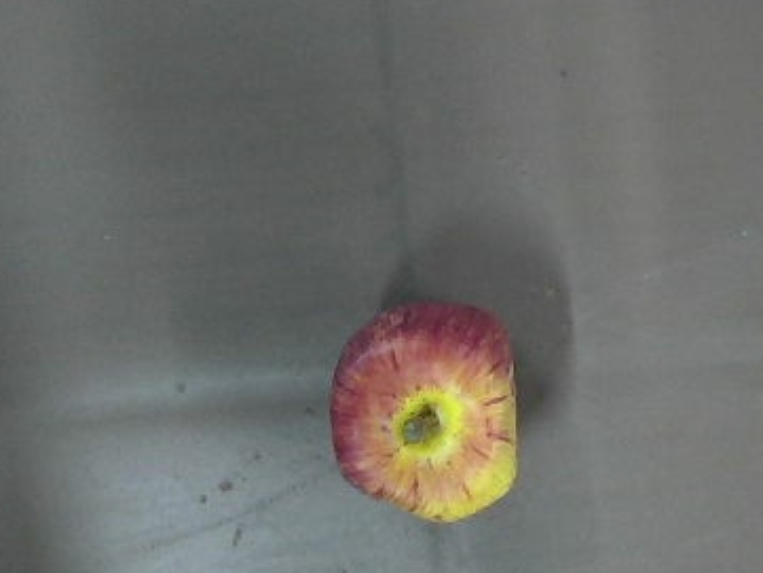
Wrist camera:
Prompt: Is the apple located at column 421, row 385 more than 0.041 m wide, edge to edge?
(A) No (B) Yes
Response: (B)

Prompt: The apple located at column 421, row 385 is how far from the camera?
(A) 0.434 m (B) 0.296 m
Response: (B)

